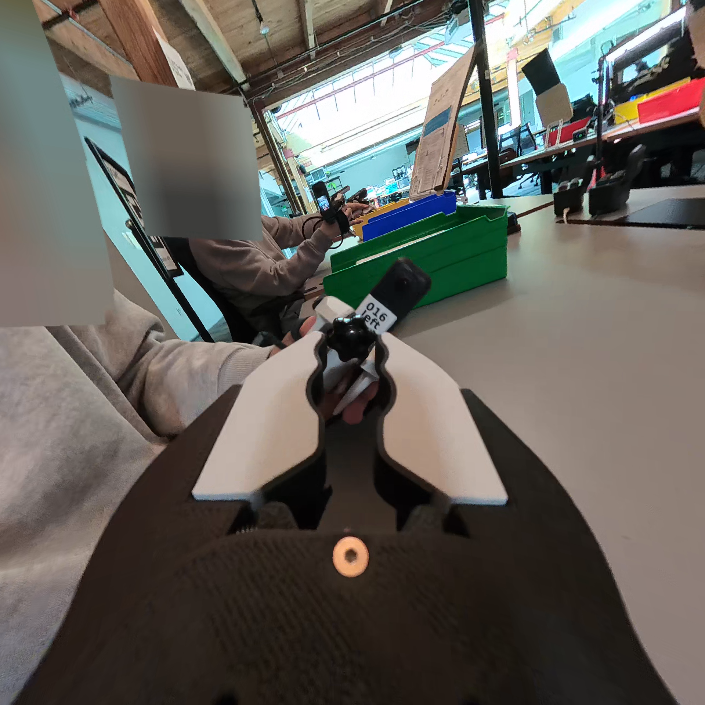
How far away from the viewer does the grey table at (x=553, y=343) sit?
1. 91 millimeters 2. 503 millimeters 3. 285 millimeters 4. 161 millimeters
3
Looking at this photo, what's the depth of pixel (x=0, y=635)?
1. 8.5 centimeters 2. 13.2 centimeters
2
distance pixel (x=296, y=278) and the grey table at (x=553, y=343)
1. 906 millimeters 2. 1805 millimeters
1
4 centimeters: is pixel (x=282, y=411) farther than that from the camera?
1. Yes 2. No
1
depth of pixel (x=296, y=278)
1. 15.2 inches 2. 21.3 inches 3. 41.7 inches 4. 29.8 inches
3
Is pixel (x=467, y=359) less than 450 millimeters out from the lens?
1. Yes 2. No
1
